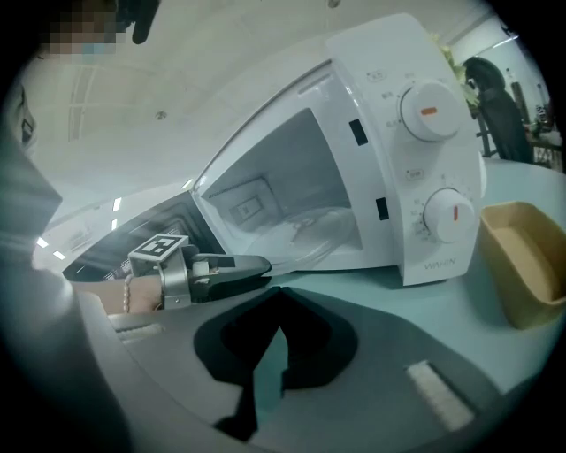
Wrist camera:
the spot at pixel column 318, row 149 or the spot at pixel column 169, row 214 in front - The spot at pixel column 169, row 214
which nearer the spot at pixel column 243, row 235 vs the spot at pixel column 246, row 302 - The spot at pixel column 246, row 302
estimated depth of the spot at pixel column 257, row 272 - 0.174 m
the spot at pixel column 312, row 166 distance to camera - 0.380 m
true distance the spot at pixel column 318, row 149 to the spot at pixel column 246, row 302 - 0.396 m
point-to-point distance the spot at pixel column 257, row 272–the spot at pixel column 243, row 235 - 0.201 m
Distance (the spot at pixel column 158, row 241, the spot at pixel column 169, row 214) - 0.112 m
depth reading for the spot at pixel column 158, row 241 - 0.147 m
